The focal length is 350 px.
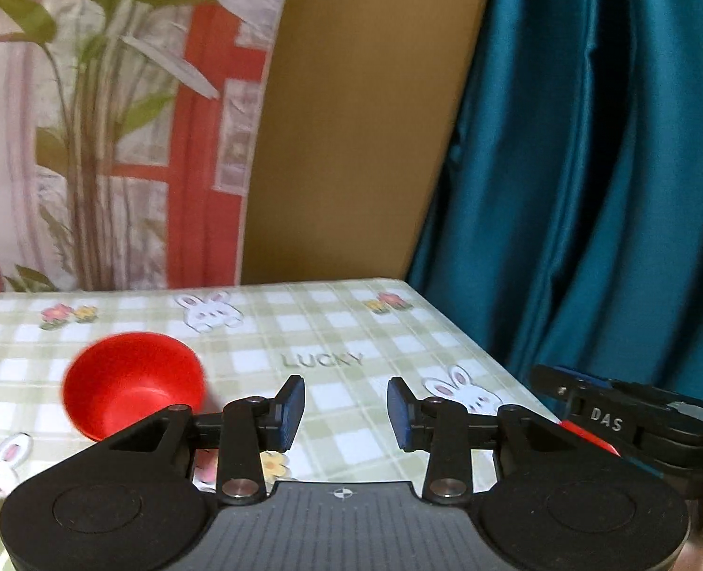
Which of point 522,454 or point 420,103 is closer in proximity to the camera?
point 522,454

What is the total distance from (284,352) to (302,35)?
0.386m

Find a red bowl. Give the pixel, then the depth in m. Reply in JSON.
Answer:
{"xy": [133, 383], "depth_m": 0.244}

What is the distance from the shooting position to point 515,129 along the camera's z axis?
0.473 metres

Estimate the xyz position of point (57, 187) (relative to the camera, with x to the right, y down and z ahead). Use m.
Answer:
(-0.356, -0.125, 0.315)

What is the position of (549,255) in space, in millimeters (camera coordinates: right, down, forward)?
(314, -51, 510)

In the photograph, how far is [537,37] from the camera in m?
0.415

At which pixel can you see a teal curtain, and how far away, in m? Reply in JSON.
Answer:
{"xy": [586, 194], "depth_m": 0.471}

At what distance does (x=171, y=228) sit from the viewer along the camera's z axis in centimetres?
41.6

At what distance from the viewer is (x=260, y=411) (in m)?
0.097

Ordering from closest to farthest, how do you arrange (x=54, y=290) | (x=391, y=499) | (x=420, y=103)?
(x=391, y=499) → (x=54, y=290) → (x=420, y=103)

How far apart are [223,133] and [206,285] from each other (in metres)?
0.209

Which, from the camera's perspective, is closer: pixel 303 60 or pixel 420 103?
pixel 303 60

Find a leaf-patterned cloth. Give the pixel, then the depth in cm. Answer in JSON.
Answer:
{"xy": [105, 146], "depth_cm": 32.6}

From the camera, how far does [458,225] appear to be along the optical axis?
544mm

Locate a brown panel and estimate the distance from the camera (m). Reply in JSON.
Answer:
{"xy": [350, 146], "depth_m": 0.473}

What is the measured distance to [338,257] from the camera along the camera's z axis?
552 millimetres

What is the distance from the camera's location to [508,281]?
54.5 centimetres

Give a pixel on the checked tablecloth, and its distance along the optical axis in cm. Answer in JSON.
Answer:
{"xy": [331, 330], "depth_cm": 42.2}

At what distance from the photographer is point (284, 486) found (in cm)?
6.0

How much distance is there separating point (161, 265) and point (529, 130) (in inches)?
22.45

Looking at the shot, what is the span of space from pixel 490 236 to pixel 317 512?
54.2 cm
